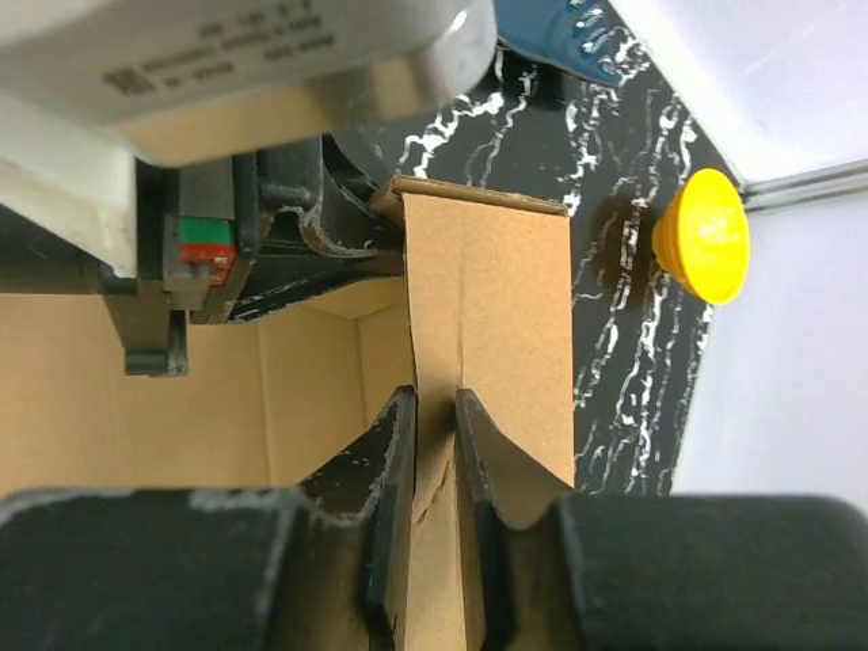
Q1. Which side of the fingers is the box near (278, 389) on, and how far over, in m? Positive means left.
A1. +0.088

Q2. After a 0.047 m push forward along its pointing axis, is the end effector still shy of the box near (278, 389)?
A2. Yes.

